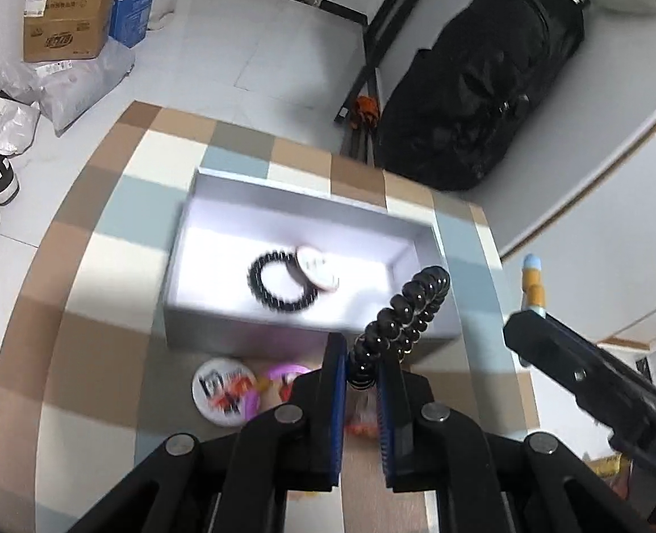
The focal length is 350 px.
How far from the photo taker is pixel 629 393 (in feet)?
0.275

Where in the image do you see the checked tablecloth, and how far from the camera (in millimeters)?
[92, 305], 191 millimeters

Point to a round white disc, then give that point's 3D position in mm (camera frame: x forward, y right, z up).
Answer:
[318,268], at (268, -7, -2)

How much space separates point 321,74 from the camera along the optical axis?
1354 mm

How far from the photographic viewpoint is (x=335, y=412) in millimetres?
79

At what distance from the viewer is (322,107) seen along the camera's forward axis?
120.6cm

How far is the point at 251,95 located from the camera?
1085 millimetres

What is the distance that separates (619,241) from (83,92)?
1306 millimetres

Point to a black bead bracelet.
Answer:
[405,314]

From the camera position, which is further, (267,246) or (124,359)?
(267,246)

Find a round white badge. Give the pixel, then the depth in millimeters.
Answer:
(224, 388), 197 millimeters

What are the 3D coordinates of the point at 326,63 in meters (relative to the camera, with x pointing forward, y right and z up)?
(1.440, -0.025, 0.946)

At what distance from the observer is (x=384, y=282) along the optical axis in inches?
11.81

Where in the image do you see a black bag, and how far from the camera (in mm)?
(479,83), 429 mm

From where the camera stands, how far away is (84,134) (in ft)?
2.412

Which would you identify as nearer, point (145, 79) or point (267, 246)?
point (267, 246)

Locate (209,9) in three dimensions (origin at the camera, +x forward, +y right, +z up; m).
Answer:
(1.369, -0.646, 1.309)

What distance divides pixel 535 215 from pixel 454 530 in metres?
0.521

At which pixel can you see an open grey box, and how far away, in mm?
(296, 208), 245 mm

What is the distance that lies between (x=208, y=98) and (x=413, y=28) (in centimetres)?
79.9

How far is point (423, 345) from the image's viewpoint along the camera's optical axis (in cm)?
22.1

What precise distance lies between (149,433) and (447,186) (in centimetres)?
56.3

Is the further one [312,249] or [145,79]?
[145,79]
